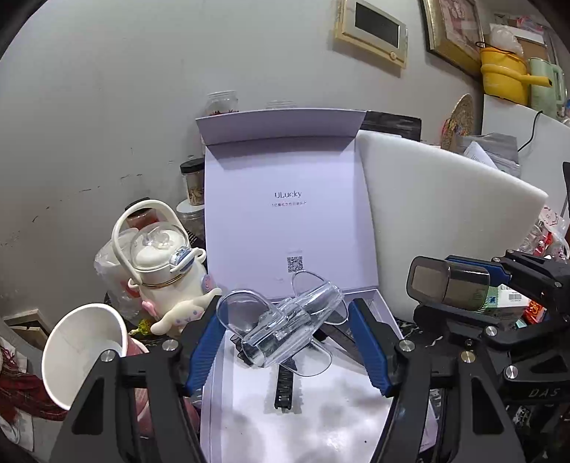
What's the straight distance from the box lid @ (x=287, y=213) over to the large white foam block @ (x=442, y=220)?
roughly 7.6 inches

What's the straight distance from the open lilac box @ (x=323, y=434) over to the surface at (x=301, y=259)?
roughly 8.6 inches

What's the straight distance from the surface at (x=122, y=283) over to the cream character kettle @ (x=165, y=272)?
roughly 3.8 inches

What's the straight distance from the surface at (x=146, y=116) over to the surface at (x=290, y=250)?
roughly 14.8 inches

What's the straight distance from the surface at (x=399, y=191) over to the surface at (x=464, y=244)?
roughly 4.3 inches

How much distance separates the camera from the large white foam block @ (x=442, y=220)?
roughly 8.7 inches

